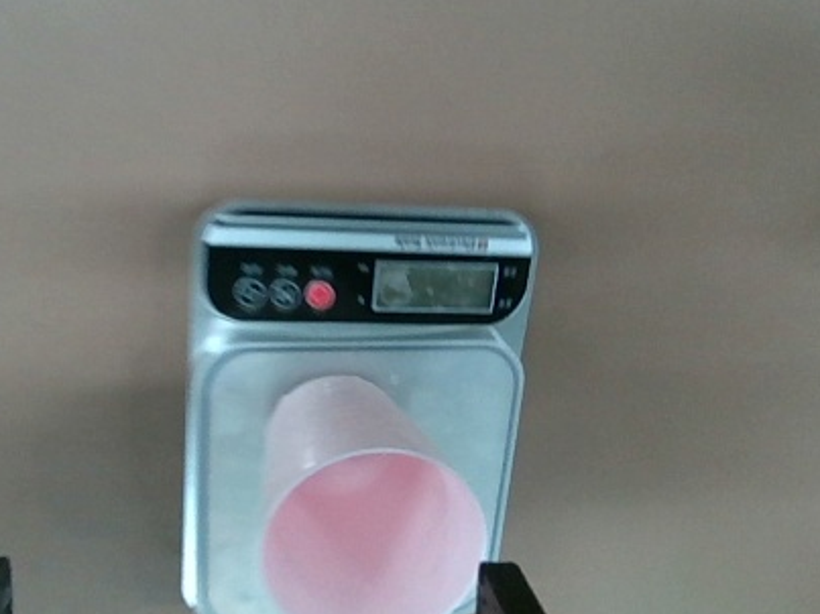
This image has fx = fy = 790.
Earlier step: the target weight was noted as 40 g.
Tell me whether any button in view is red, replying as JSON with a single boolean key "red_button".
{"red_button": true}

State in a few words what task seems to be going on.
Weighing a pink cup

How far are the tips of the gripper jaws from the small grey scale at 442,399?
Roughly 19.3 centimetres

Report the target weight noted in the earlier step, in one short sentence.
The target weight noted was 40 g.

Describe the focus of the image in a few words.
Soft and slightly blurry

